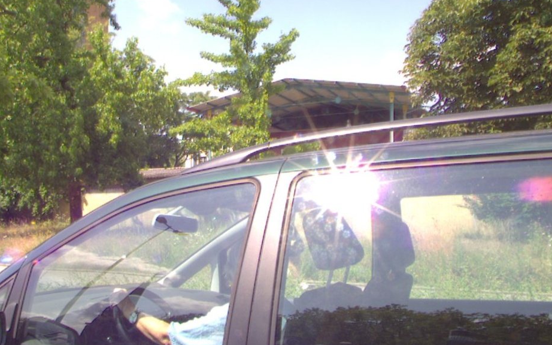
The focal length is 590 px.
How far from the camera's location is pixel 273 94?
55.0 feet

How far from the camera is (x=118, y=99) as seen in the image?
55.8 ft

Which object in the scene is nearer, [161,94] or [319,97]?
[161,94]

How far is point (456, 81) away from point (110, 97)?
9.59 metres

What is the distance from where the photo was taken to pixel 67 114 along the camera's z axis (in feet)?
61.3

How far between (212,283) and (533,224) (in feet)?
7.25

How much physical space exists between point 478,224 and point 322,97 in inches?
1934

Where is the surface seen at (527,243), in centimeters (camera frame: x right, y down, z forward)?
(58, 16, 146)

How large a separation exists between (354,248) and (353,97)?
151ft

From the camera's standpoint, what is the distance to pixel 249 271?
6.80ft

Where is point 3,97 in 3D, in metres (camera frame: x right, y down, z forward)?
(-3.95, -1.07, 8.19)

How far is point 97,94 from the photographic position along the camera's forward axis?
19.2 metres

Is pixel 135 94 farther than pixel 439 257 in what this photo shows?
Yes

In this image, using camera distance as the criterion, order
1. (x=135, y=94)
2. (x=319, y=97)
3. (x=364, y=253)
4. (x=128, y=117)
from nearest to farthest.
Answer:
(x=364, y=253) → (x=135, y=94) → (x=128, y=117) → (x=319, y=97)

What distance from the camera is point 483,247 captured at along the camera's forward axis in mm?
1482

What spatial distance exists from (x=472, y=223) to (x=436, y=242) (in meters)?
0.10

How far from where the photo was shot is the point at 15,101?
819 centimetres

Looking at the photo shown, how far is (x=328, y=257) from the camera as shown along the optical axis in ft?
5.68

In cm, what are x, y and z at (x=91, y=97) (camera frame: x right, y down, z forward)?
(-694, -273, 2154)

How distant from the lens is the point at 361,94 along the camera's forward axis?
152 ft

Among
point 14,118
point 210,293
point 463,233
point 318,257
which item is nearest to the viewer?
point 463,233

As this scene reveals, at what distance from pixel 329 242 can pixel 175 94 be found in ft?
53.7

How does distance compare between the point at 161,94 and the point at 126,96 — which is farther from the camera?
the point at 126,96
